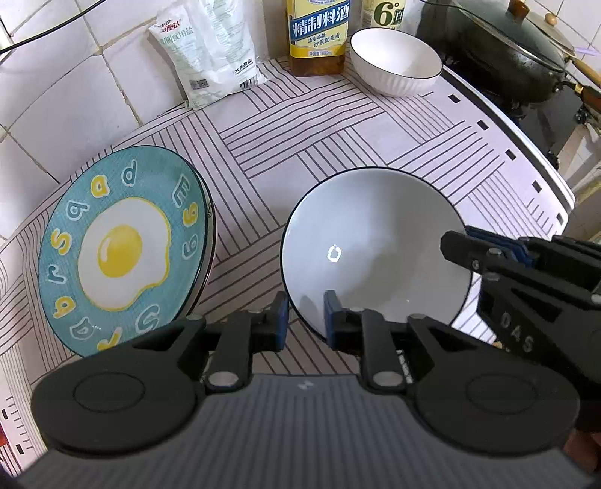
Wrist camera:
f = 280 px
the point at <352, 178> z-depth	19.0 cm
less depth (the point at <113, 39> vs the point at <474, 116>)	the point at <113, 39>
the point at <242, 247> distance to camera	25.2 cm
